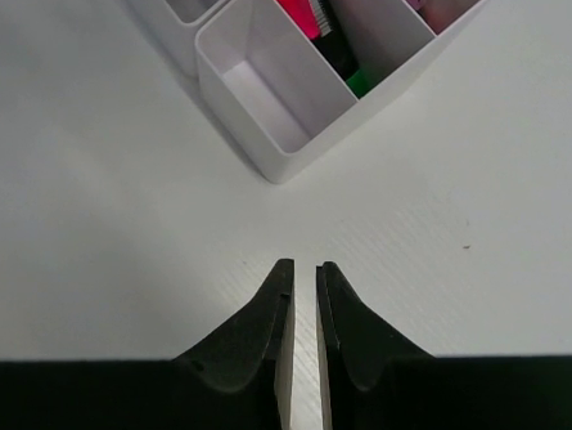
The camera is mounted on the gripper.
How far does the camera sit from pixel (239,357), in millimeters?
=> That's 81 millimeters.
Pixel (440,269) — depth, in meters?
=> I'd estimate 0.362 meters.
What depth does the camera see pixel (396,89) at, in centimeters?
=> It's 33.8 centimeters away.
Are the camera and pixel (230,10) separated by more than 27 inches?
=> nope
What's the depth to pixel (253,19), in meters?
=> The depth is 0.319 meters.
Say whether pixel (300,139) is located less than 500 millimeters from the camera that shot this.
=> yep
